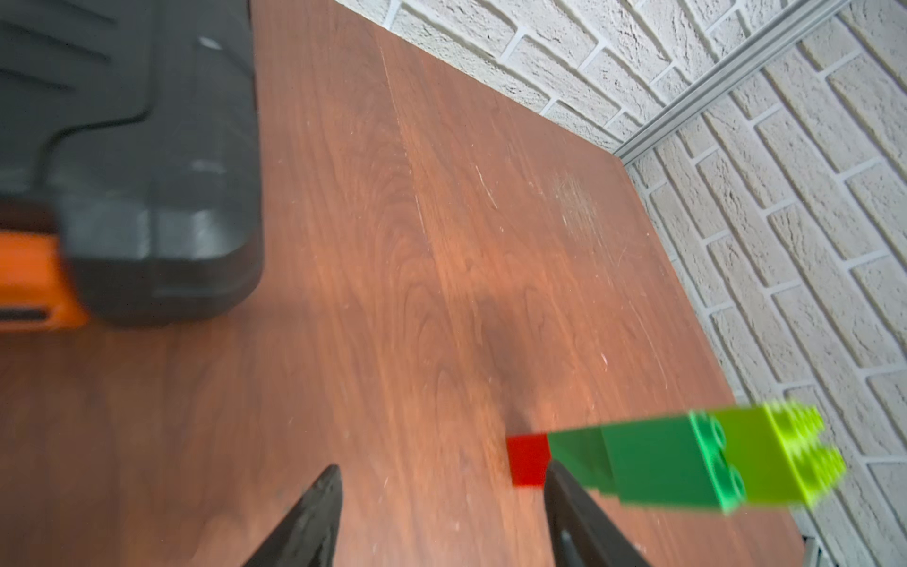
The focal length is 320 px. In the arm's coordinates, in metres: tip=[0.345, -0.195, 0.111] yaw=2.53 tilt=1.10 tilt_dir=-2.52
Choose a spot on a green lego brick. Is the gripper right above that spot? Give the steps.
Green lego brick: pixel (789, 467)
Spot straight below the gripper: (344, 481)
Error right in the picture ≈ 0.116 m
Error up in the picture ≈ 0.002 m
Picture right, in the arm's axes = (cos(yaw), sin(yaw)) = (cos(2.53), sin(2.53)) = (-0.819, 0.574)
Picture up, in the arm's axes = (-sin(yaw), cos(yaw)) = (-0.574, -0.819)
Move = error right * picture right + error up * picture up = 0.116 * (-0.819, 0.574) + 0.002 * (-0.574, -0.819) = (-0.096, 0.065) m
Target = tip + move = (0.345, -0.195) + (-0.096, 0.065) = (0.249, -0.130) m
Distance to move = sqrt((-0.096)^2 + 0.065^2) = 0.116 m
Lined up (within 0.02 m)? 0.116 >= 0.02, so no
